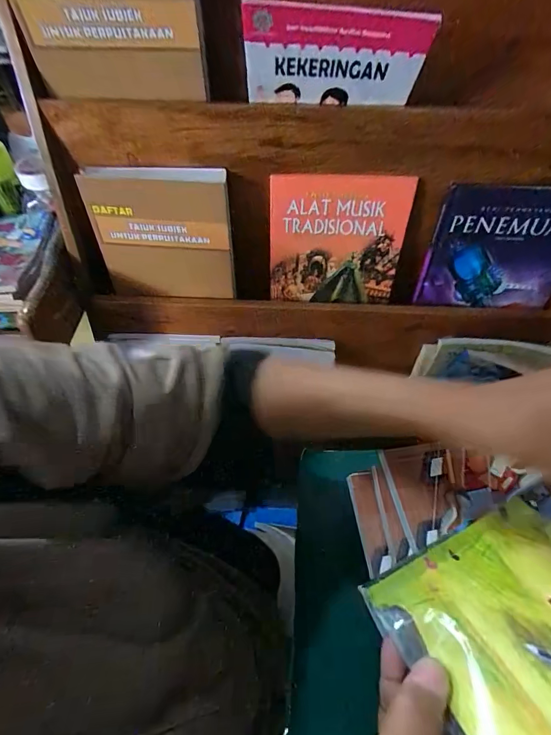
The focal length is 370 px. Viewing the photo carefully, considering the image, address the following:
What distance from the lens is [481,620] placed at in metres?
0.17

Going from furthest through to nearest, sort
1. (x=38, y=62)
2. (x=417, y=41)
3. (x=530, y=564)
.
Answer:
(x=38, y=62) > (x=417, y=41) > (x=530, y=564)

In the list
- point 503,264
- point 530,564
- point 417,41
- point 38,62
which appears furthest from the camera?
point 503,264

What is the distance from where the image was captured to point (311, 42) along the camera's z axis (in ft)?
1.38

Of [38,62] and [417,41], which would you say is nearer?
[417,41]

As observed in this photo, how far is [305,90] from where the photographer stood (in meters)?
0.47

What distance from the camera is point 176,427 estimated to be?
0.784 feet

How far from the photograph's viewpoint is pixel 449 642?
0.542 ft

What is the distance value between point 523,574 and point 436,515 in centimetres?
5.2

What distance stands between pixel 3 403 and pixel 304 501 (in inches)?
9.67

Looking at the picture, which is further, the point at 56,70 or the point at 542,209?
the point at 542,209

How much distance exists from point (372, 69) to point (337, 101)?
0.185 feet

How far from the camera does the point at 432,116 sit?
0.48m

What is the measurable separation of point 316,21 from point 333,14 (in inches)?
0.77

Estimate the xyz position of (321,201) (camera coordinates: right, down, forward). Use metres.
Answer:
(0.068, -0.247, 0.557)

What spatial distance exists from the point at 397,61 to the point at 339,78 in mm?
66

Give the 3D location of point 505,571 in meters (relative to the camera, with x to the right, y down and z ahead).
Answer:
(0.117, 0.104, 0.191)

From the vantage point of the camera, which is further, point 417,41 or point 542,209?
point 542,209

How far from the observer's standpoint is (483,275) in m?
0.63

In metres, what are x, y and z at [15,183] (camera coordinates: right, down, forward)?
(-0.471, -0.334, 0.678)

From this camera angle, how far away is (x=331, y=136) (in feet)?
1.67

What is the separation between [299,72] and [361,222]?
8.27 inches

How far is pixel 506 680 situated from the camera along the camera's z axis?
15.1 cm
